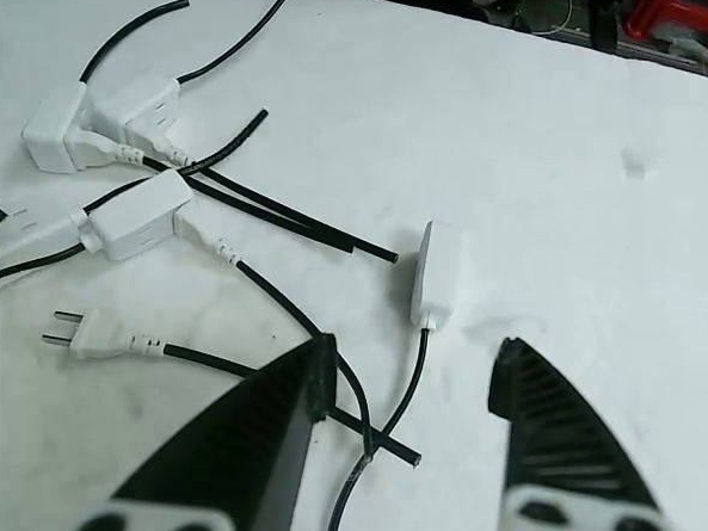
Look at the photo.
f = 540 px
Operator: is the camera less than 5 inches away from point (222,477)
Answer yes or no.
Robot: yes
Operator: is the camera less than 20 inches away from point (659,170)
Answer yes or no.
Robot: yes
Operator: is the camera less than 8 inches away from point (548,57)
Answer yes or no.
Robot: no
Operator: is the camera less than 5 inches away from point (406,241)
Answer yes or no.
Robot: no
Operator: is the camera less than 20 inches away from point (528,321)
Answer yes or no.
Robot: yes
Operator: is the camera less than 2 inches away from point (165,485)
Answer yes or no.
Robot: no
